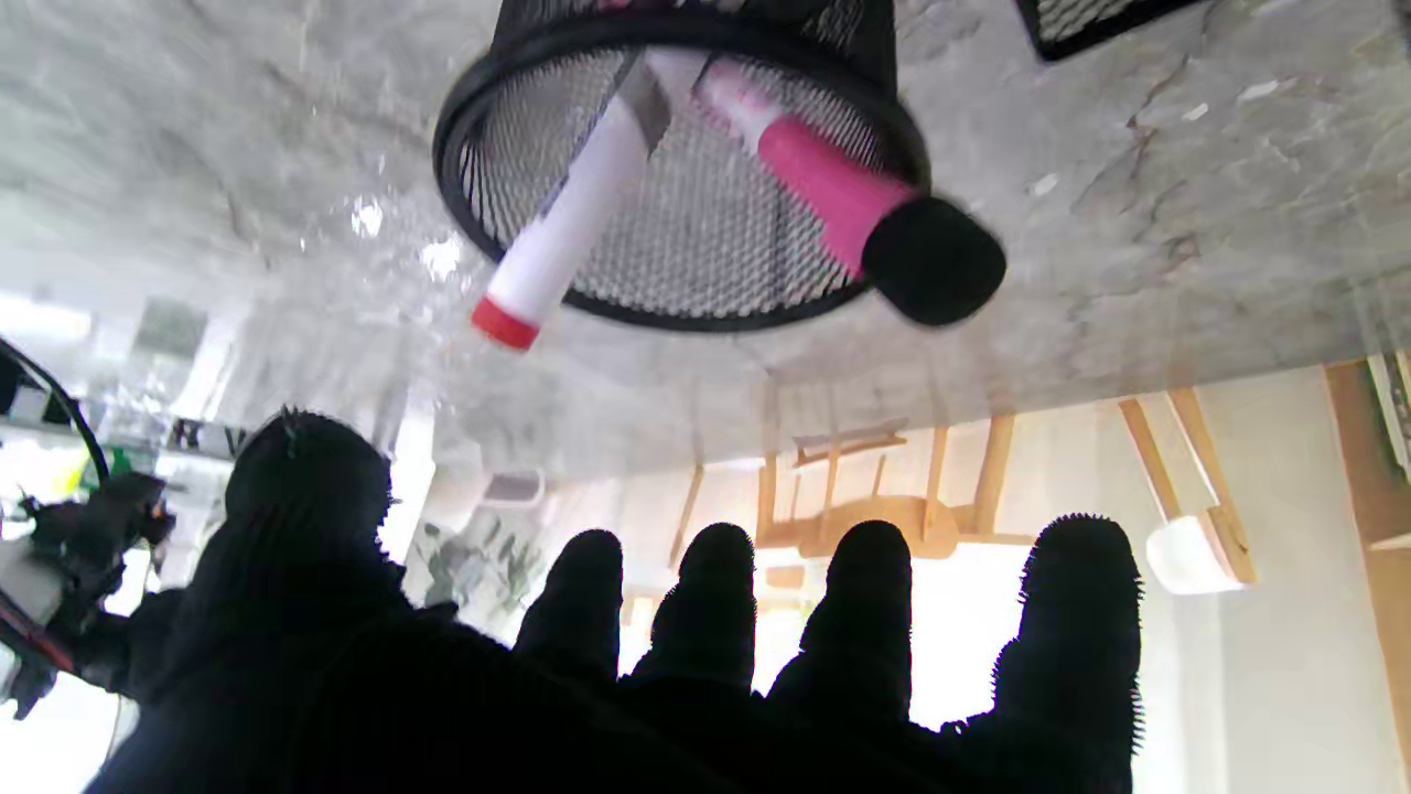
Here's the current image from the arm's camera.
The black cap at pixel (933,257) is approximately 0.7 inches in width.
